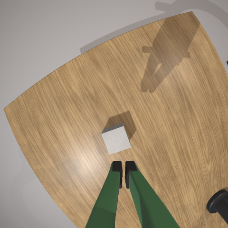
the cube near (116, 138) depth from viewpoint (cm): 24.7
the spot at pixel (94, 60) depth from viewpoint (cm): 27.7
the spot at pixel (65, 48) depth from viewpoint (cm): 104.4
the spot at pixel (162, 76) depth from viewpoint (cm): 27.6
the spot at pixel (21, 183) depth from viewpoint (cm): 118.5
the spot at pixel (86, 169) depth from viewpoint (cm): 30.0
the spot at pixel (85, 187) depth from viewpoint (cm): 30.5
